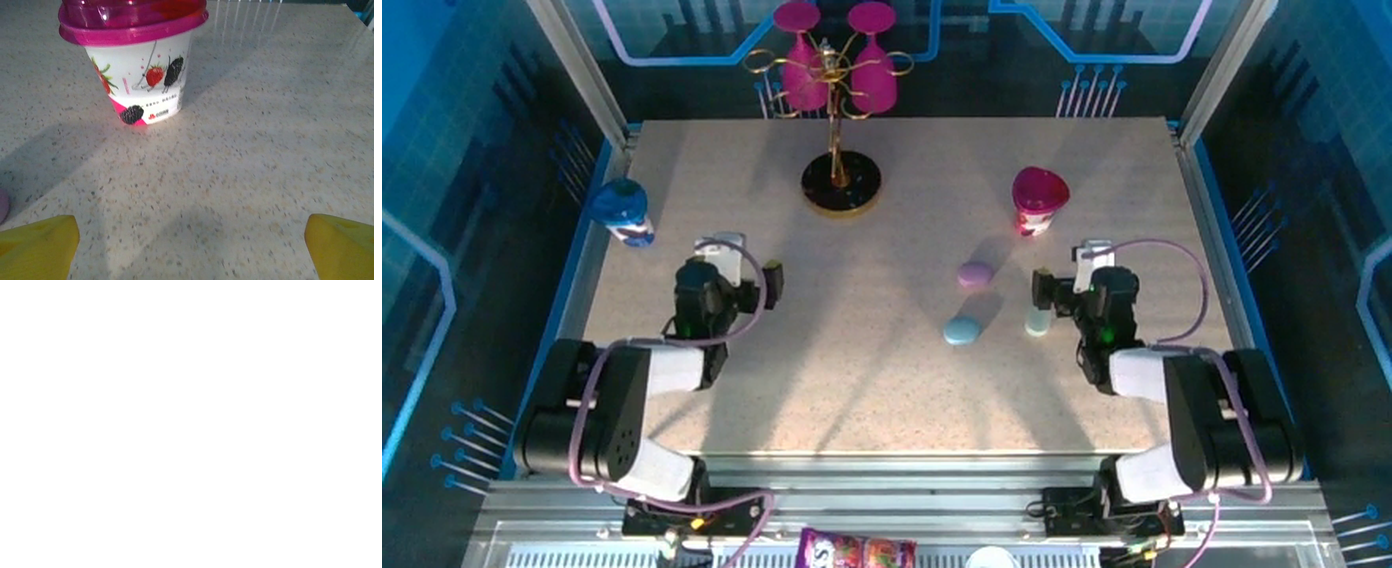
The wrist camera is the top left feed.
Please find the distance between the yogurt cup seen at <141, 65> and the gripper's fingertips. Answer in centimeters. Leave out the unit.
11
